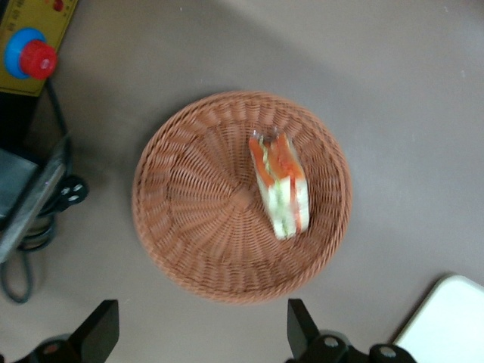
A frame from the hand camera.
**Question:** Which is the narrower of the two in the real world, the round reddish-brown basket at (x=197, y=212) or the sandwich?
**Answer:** the sandwich

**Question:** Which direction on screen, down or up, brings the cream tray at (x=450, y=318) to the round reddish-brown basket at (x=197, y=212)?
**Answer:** up

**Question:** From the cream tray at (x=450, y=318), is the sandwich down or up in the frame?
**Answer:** up

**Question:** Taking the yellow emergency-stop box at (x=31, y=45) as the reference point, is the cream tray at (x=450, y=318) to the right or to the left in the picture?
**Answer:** right

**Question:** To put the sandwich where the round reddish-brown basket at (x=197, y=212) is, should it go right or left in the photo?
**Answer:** left

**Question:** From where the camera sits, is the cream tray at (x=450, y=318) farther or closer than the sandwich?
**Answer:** farther

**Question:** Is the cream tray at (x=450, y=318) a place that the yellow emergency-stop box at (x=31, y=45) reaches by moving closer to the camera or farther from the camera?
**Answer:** farther

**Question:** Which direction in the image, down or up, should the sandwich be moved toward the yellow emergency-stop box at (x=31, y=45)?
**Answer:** up

